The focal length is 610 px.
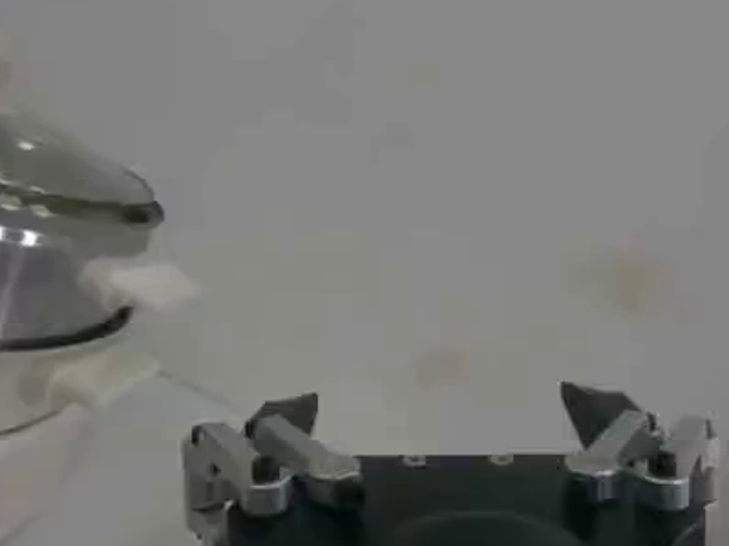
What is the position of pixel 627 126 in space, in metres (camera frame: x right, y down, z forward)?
(0.286, -0.159, 0.631)

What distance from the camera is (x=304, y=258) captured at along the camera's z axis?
26.95 inches

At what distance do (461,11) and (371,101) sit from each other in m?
0.14

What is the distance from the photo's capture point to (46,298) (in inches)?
13.03

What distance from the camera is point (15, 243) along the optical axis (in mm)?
304

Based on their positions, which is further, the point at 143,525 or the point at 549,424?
the point at 549,424

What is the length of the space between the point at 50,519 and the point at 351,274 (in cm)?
35.7

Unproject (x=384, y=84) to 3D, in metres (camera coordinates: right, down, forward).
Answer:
(0.023, -0.204, 0.654)

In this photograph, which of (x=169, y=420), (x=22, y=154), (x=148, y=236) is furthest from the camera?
(x=169, y=420)

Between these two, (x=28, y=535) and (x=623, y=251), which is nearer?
(x=28, y=535)

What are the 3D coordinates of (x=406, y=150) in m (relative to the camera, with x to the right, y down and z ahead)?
(0.047, -0.134, 0.659)

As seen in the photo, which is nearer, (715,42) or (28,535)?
(28,535)

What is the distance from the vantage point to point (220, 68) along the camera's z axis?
680 millimetres

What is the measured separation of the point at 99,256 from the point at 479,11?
477 mm

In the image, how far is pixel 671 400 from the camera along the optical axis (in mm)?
666

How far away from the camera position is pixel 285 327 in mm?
693

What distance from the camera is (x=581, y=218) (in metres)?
0.65

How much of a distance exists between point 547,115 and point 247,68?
33.3 centimetres

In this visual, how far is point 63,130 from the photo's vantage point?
709mm

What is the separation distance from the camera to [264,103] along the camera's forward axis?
676 millimetres

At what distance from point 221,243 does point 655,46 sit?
0.52m

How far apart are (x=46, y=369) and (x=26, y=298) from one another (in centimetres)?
4.7

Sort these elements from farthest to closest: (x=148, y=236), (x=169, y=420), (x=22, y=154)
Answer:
(x=169, y=420) → (x=22, y=154) → (x=148, y=236)
